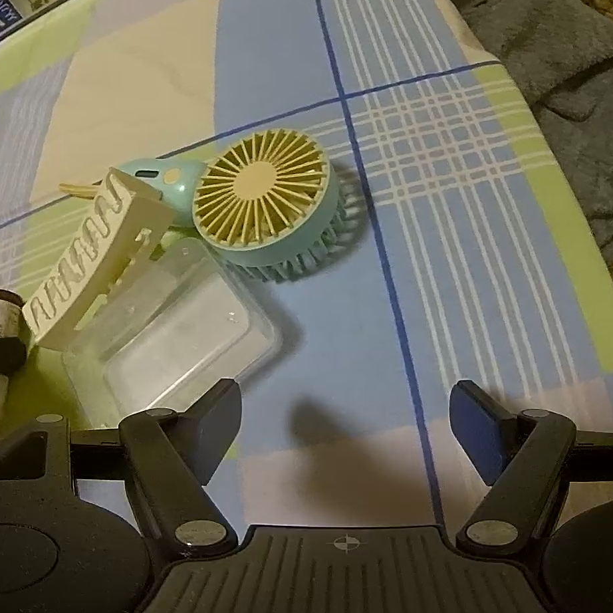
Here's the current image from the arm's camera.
Turn this picture through a half turn: is the grey cloth at pixel <578, 66> then on the right or left of it?
Left.

Does the right half of the photo contain more or less of the grey cloth at pixel <578, 66> than the left half?
More.

